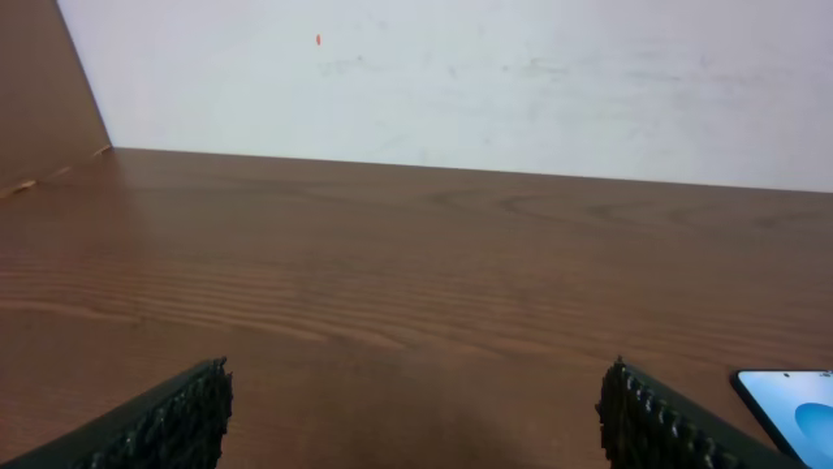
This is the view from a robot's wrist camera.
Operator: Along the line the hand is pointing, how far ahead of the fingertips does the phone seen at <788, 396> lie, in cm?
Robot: Around 13.6 cm to go.
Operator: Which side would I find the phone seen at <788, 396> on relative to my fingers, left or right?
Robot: Confirmed: right.
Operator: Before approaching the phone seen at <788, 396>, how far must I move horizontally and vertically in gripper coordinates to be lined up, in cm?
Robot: Shift 24.9 cm right and 15.0 cm down.
